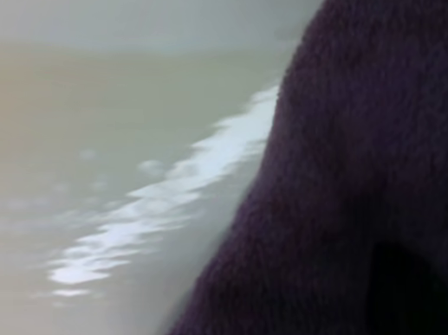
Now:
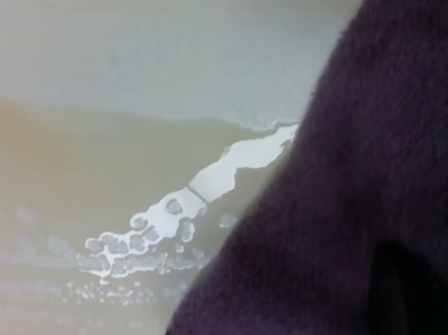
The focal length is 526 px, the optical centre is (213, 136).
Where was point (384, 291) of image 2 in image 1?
on the gripper
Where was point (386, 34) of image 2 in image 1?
moved
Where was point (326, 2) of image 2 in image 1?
out of view
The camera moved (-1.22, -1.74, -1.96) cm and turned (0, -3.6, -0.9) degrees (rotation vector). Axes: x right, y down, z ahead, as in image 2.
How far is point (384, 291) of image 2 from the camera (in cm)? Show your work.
Match in image 1: it moves with the camera, so can't triangulate
Depth by eye: about 10.7 cm
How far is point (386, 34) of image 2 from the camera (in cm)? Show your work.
Match in image 1: it moved, so can't triangulate
Depth by eye: about 11.7 cm
